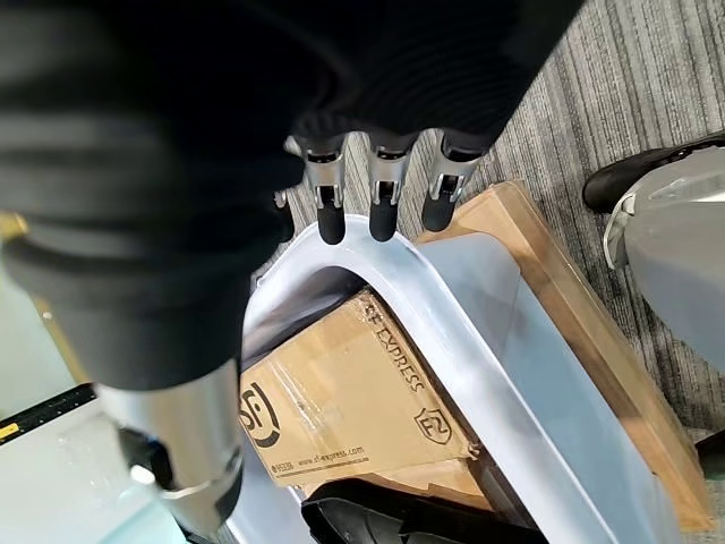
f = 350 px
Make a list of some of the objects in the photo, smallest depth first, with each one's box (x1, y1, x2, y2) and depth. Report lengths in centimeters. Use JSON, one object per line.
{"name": "brown cardboard box", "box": [240, 290, 471, 485], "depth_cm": 30.3}
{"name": "wooden board", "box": [418, 182, 714, 532], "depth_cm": 42.7}
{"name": "black shoe", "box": [582, 130, 725, 213], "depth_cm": 48.5}

